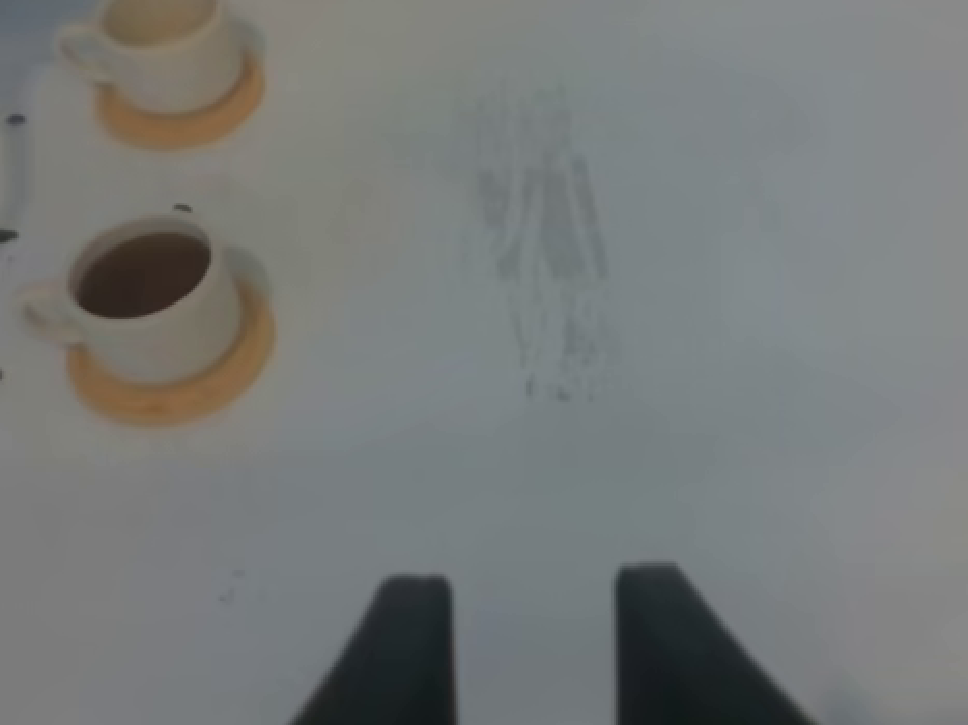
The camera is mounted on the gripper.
### In this image, is the handle at (42, 307) less than 200 mm from the tips of the fingers?
no

### Left or right of the gripper: the coaster at (197, 396)?
left

### Need the left-right offset of the cup at (160, 42) wrt the fingertips. Measure in mm.
left 133 mm

### How far is it, along the gripper's heading, from the fingertips to the coaster at (197, 396)? Measure in mm.
280 mm

